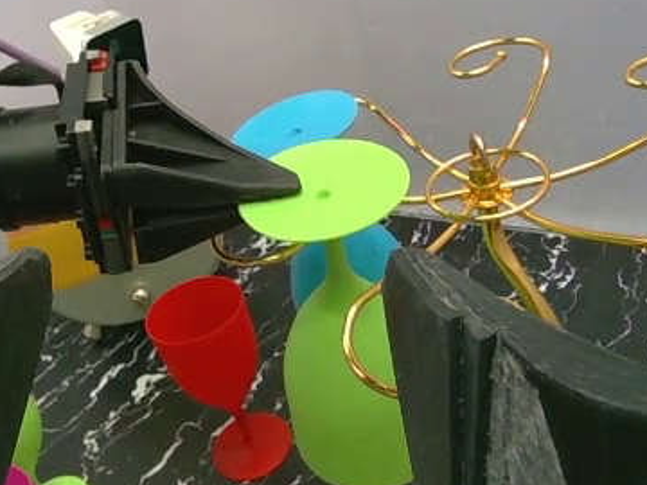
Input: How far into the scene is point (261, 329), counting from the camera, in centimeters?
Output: Estimated at 78.8cm.
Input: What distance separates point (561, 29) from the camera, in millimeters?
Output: Approximately 700mm.
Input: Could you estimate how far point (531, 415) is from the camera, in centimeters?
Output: Point (531, 415) sits about 8.2cm away.
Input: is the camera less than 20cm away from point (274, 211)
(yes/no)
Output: no
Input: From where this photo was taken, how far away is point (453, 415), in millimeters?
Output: Depth: 108mm.
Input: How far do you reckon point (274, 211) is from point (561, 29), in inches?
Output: Looks like 20.1in.
